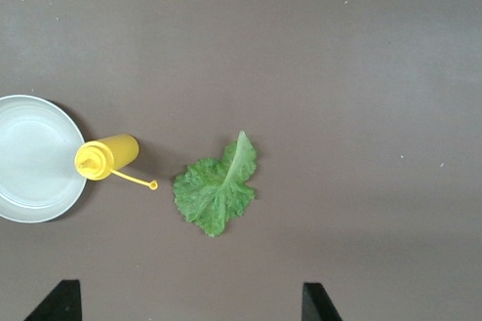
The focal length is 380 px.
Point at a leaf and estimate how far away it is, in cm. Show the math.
Pixel: (212, 191)
Opposite edges: (182, 214), (256, 166)
Span in pixels = sqrt((256 - 182)**2 + (214 - 166)**2) = 88 px
Actual span ~ 13.9 cm
Distance from the camera = focal length * actual span / span in pixels = 380 * 13.9 / 88 = 60.0 cm
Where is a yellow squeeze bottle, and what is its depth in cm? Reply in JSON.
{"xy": [101, 157], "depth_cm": 44.2}
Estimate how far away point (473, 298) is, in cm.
61.6
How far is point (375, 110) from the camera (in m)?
0.578
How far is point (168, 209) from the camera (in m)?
0.607
